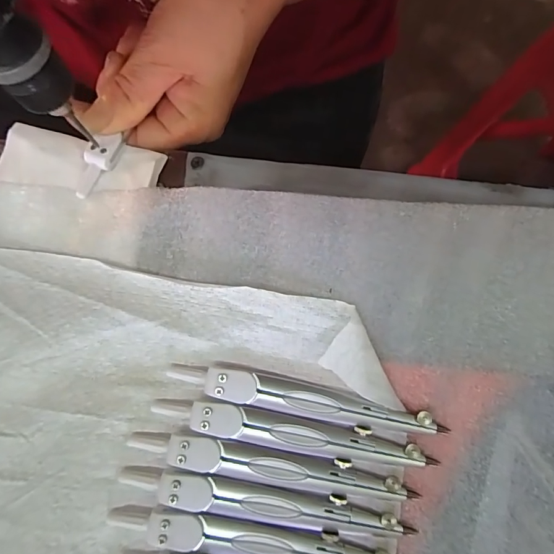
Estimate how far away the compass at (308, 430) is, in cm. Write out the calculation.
Edge pixels: (152, 410), (434, 460)
Physical size ≈ 13.0 cm
Apparent size = √((434 - 152)² + (460 - 410)²) = 286 px
Focal length ≈ 410 px
Depth = focal length × physical size / apparent size = 410 × 13.0 / 286 = 18.6 cm
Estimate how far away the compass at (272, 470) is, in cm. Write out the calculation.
Edge pixels: (128, 442), (415, 492)
Physical size ≈ 13.0 cm
Apparent size = √((415 - 128)² + (492 - 442)²) = 291 px
Depth = focal length × physical size / apparent size = 410 × 13.0 / 291 = 18.3 cm
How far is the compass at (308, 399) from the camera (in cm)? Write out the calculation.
Edge pixels: (166, 373), (450, 429)
Physical size ≈ 13.3 cm
Apparent size = √((450 - 166)² + (429 - 373)²) = 289 px
Depth = focal length × physical size / apparent size = 410 × 13.3 / 289 = 18.9 cm
